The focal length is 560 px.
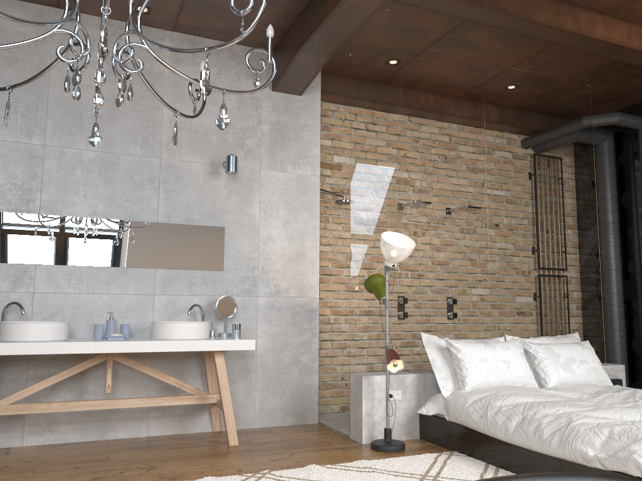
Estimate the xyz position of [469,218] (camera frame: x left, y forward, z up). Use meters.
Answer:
(-1.35, 5.03, 0.20)

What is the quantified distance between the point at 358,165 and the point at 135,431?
9.03 feet

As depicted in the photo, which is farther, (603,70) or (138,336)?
(603,70)

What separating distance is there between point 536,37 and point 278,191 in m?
2.47

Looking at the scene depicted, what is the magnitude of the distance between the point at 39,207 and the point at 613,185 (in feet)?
19.3

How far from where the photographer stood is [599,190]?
253 inches

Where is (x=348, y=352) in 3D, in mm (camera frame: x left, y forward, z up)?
(-273, 5562, -1120)

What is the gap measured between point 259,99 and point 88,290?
86.6 inches

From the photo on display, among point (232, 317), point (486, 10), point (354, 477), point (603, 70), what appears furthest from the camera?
point (603, 70)

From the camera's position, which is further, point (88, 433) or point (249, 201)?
point (249, 201)

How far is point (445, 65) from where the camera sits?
5.12 m

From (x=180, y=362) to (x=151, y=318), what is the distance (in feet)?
1.42

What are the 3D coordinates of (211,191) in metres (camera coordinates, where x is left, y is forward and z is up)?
(0.94, 4.76, 0.42)

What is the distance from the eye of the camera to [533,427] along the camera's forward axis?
3.30 metres

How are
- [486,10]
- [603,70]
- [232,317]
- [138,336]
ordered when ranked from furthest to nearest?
1. [603,70]
2. [232,317]
3. [138,336]
4. [486,10]

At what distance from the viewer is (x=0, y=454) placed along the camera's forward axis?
377 cm

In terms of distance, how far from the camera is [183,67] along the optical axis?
478 centimetres

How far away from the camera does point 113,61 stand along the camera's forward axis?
2.35m

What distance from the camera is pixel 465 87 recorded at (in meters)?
5.19

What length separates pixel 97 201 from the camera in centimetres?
438

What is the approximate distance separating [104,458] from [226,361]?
4.08 feet

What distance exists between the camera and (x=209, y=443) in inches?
163

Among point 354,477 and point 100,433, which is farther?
point 100,433
